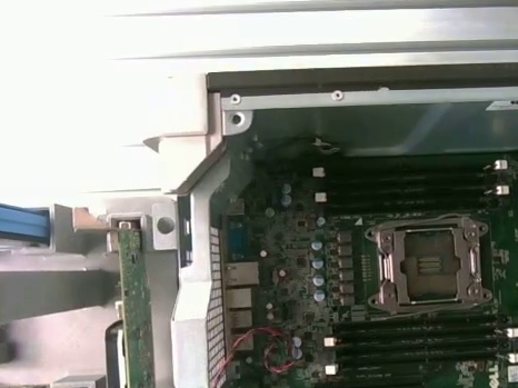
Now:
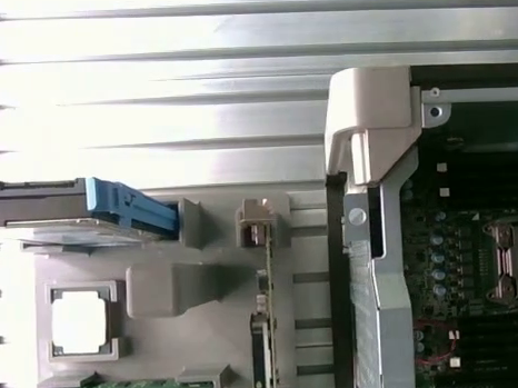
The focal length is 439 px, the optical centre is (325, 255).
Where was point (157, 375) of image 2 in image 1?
[39, 381]
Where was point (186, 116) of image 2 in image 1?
[72, 121]
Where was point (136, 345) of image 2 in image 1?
[18, 350]
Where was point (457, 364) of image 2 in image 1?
[332, 371]
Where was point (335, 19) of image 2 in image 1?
[223, 22]
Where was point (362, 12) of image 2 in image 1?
[252, 15]
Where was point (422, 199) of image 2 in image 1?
[304, 204]
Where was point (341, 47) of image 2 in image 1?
[230, 50]
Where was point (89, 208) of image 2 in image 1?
out of view
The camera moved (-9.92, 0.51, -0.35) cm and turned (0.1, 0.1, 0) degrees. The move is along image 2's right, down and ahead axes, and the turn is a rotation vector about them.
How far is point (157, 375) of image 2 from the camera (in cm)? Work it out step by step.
Same point in image 1: (39, 381)
Lens distortion: small
Without the rotation = (39, 381) rotated by (-0.1, -0.1, 0) degrees = (38, 382)
Shift in x = 38 − 157 = -119 px
Pixels from centre = 38 − 325 = -287 px
Depth = (focal length × move right − pixels from centre × move ahead) ÷ shift = (439 × (-9.92) − (-287) × (-0.35)) ÷ (-119) = (-4354.88 − 100.45) ÷ (-119) = -4455.33 ÷ (-119) = 37.4 cm
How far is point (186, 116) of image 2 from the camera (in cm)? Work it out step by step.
Same point in image 1: (72, 121)
Lens distortion: small
Without the rotation = (72, 121) rotated by (-0.1, -0.1, 0) degrees = (71, 122)
Shift in x = 71 − 186 = -115 px
Pixels from centre = 71 − 325 = -254 px
Depth = (focal length × move right − pixels from centre × move ahead) ÷ shift = (439 × (-9.92) − (-254) × (-0.35)) ÷ (-115) = (-4354.88 − 88.9) ÷ (-115) = -4443.78 ÷ (-115) = 38.6 cm
